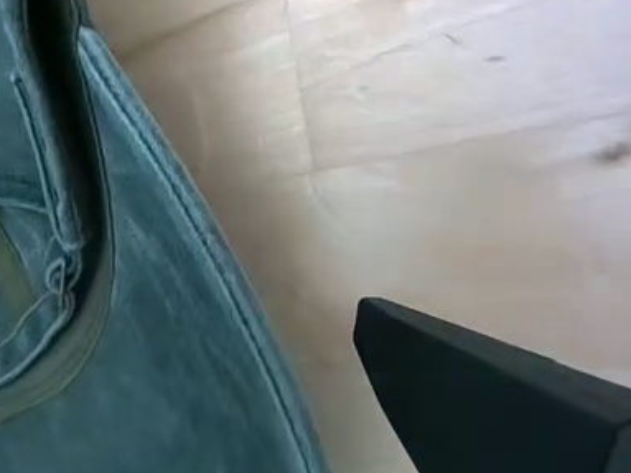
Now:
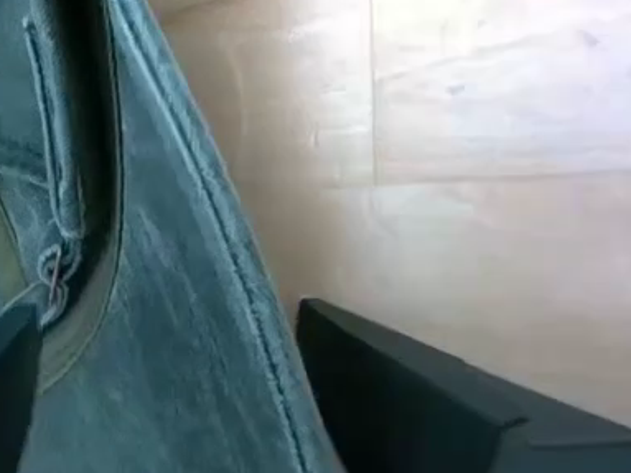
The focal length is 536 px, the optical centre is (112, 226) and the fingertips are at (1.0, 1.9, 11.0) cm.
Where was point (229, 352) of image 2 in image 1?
[212, 319]
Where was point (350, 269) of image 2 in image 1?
[302, 241]
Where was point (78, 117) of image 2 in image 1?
[65, 149]
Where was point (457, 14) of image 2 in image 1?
[354, 30]
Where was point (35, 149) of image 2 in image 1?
[29, 180]
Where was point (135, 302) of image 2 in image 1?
[133, 295]
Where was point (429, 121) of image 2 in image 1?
[348, 115]
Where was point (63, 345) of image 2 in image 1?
[76, 344]
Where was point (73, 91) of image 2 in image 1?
[58, 129]
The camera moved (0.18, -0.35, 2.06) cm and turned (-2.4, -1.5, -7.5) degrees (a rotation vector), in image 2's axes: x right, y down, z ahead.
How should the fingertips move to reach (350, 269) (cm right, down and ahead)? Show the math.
Match in image 1: (302, 241)
Lens distortion: small
Without the rotation = (302, 241) rotated by (2.4, 1.5, 7.5) degrees = (316, 244)
Parallax in x = 316 − 350 = -34 px
Pixels from centre = 316 − 112 = 204 px
Depth = (focal length × move right − pixels from centre × move ahead) / parallax = (536 × 0.18 − 204 × 2.06) / (-34) = (96.48 − 420.24) / (-34) = -323.76 / (-34) = 9.5 cm
Right of the camera = (x − centre x) × depth / focal length = (350 − 112) × 9.5 / 536 = 4.2 cm
Down from the camera = (y − centre y) × depth / focal length = (269 − 226) × 9.5 / 536 = 0.8 cm
From the fingertips = (right, down, depth) − fingertips = (4.2, 0.8, 9.5) − (1.0, 1.9, 11.0) = (3.2, -1.1, -1.5) cm
Is that point where the fingertips would close? maybe
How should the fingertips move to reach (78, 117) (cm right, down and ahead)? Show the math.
Match in image 1: (65, 149)
Lens distortion: small
Without the rotation = (65, 149) rotated by (2.4, 1.5, 7.5) degrees = (91, 122)
Parallax in x = 91 − 78 = 13 px
Pixels from centre = 91 − 112 = -21 px
Depth = (focal length × move right − pixels from centre × move ahead) / parallax = (536 × 0.18 − (-21) × 2.06) / 13 = (96.48 − (-43.26)) / 13 = 139.74 / 13 = 10.7 cm
Right of the camera = (x − centre x) × depth / focal length = (78 − 112) × 10.7 / 536 = -0.7 cm
Down from the camera = (y − centre y) × depth / focal length = (117 − 226) × 10.7 / 536 = -2.2 cm
From the fingertips = (right, down, depth) − fingertips = (-0.7, -2.2, 10.7) − (1.0, 1.9, 11.0) = (-1.7, -4.1, -0.3) cm
Is that point where the fingertips would close? no
